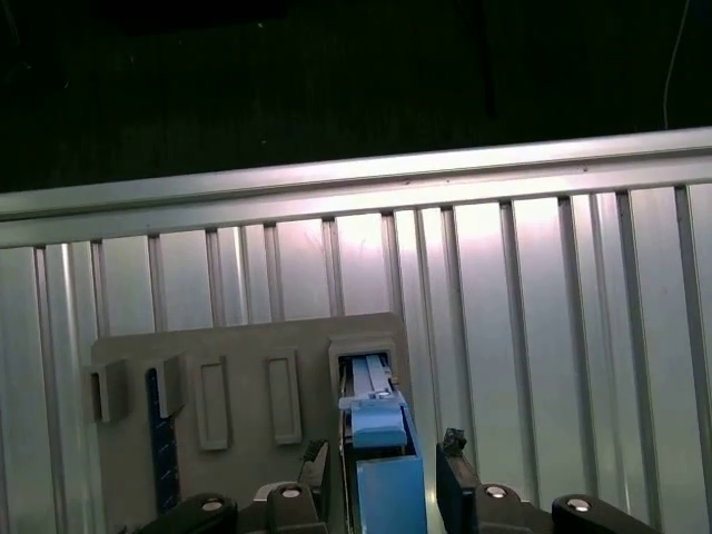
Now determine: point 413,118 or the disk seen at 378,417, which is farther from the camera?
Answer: point 413,118
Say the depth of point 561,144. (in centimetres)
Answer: 29.3 centimetres
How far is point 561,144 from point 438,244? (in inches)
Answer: 4.2 inches
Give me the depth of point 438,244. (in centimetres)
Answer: 29.4 centimetres
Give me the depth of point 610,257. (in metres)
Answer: 0.293 metres
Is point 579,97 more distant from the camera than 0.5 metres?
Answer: yes
